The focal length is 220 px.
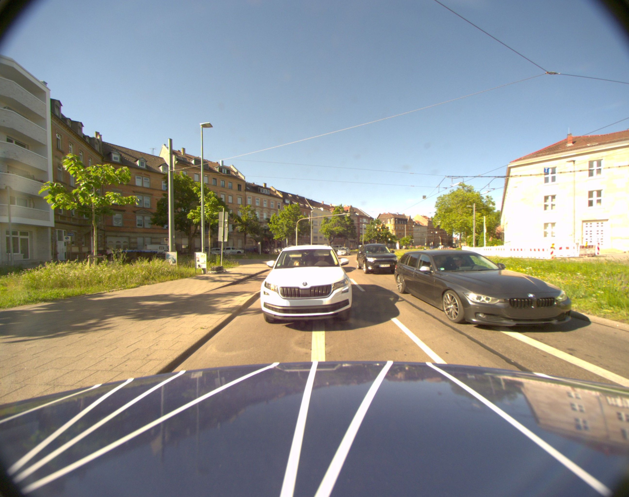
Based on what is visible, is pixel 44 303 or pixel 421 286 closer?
pixel 421 286

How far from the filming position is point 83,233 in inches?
1151

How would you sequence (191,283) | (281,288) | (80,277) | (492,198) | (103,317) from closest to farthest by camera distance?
(281,288)
(103,317)
(80,277)
(191,283)
(492,198)

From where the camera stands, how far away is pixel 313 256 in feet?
18.5

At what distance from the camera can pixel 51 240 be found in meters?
23.6

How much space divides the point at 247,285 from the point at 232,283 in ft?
2.37

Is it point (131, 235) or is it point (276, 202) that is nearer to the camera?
point (131, 235)

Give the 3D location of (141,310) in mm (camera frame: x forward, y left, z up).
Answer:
(5776, 4570, -1554)

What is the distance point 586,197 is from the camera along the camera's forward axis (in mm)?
26409

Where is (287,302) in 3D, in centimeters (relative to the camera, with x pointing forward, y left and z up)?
(384, 48, -90)

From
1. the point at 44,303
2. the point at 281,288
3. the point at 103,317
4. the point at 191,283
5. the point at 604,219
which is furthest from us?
the point at 604,219

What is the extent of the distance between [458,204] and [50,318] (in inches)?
2683

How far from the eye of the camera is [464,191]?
54650 millimetres

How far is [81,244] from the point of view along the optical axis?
2902 centimetres

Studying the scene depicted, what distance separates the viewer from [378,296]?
24.1 feet

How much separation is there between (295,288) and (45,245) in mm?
34392

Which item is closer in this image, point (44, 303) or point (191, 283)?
point (44, 303)

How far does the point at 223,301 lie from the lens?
701 centimetres

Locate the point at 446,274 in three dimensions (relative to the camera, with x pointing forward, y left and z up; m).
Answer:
(6.13, -3.63, -0.65)

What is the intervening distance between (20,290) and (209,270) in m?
7.38

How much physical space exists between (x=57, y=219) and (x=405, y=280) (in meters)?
36.5

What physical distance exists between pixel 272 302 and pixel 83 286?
832 centimetres

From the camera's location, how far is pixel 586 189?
26.4 metres
